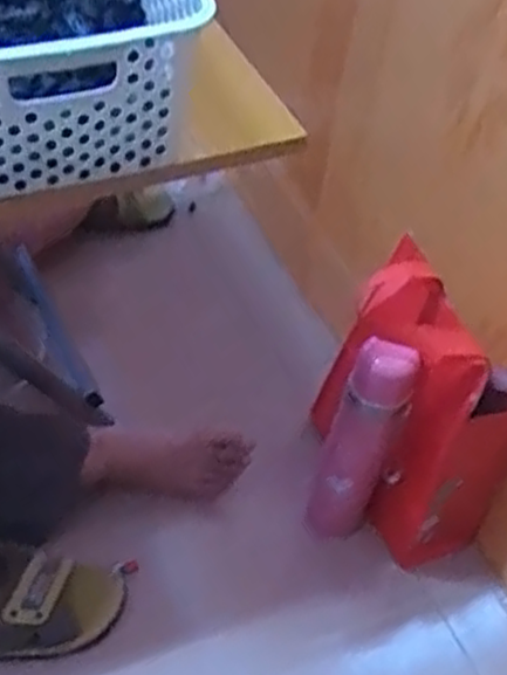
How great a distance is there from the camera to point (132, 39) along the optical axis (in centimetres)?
55.9

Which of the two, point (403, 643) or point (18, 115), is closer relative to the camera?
point (18, 115)

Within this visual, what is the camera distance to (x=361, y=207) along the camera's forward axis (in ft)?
3.69

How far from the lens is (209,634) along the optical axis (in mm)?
909

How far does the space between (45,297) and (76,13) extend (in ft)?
2.37

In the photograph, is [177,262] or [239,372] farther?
[239,372]

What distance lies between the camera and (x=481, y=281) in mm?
928

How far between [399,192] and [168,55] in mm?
504

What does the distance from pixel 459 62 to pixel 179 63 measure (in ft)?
1.28

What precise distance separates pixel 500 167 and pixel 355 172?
0.27 metres

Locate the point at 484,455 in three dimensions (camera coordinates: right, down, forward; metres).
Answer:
(0.237, 0.124, 0.905)

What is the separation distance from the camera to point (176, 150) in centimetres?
64.4

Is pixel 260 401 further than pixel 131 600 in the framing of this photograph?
Yes

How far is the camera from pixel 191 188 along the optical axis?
4.617ft

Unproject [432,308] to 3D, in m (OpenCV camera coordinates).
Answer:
(0.177, -0.025, 0.897)

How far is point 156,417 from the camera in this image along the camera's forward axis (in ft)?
5.15

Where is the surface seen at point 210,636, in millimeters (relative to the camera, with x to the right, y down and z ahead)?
(-46, 326, 908)

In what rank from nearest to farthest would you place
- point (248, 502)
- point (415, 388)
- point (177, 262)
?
1. point (415, 388)
2. point (248, 502)
3. point (177, 262)

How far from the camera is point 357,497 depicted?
983mm

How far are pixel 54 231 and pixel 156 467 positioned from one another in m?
0.42

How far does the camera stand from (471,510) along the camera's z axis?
39.11 inches

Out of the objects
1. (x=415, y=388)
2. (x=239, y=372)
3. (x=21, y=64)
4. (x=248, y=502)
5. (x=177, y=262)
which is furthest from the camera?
(x=239, y=372)

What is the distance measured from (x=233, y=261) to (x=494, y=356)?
0.65 meters
